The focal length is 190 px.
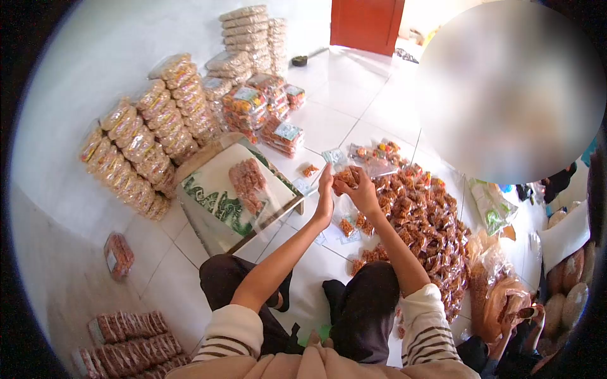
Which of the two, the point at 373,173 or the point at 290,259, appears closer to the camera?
the point at 290,259

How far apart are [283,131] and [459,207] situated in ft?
3.418

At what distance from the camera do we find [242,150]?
0.733 meters

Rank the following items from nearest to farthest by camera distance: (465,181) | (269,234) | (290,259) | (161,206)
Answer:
1. (290,259)
2. (269,234)
3. (161,206)
4. (465,181)

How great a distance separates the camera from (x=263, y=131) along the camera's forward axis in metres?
0.887

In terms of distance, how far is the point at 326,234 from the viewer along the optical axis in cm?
79.2

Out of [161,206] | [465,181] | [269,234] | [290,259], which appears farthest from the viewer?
[465,181]

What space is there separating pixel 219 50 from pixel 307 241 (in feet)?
4.045

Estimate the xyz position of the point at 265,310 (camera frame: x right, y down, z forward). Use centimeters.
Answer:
(-10.3, 28.3, 41.7)

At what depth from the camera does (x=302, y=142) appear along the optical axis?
920mm

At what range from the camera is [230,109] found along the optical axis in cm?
84.5

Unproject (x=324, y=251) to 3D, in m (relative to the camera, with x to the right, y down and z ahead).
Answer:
(0.074, 0.221, 0.766)

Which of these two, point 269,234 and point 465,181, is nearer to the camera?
point 269,234

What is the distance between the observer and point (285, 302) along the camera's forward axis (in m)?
0.632

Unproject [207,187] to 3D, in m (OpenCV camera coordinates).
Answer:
(-0.391, -0.036, 0.694)

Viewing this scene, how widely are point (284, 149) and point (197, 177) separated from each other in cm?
44.0

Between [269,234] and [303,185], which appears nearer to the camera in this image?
[269,234]

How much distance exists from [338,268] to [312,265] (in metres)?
0.103

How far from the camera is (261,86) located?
0.866m

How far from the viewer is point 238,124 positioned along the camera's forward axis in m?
0.924

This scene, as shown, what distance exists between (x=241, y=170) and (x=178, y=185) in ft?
0.978

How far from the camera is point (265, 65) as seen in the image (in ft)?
3.074

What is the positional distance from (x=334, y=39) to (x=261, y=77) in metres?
1.018
